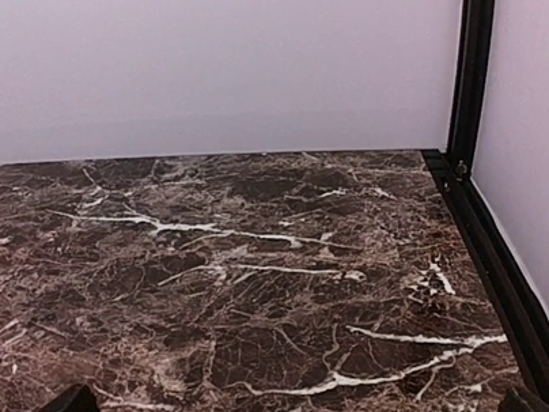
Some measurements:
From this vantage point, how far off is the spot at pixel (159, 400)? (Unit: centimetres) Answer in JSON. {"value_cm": 28}
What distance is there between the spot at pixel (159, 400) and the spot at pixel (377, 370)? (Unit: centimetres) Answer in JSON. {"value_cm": 14}
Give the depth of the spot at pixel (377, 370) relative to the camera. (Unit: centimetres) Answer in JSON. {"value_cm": 29}
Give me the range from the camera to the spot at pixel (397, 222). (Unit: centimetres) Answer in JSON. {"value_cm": 43}
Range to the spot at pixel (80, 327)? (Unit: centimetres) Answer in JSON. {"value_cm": 33}
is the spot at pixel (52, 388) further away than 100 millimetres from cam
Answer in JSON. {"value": true}
